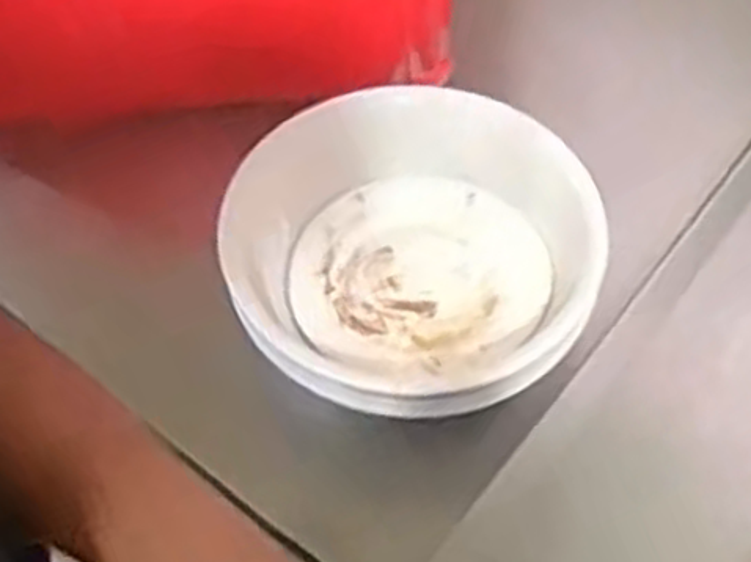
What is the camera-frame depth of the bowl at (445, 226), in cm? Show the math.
Opposite edges: (215, 251), (609, 251)
Actual size across the line of sight ≈ 28.6 cm
Size in pixels = 609 - 215 = 394 px
Focal length ≈ 1090 px
Distance from the camera = focal length * actual size / size in pixels = 1090 * 28.6 / 394 = 79.1 cm
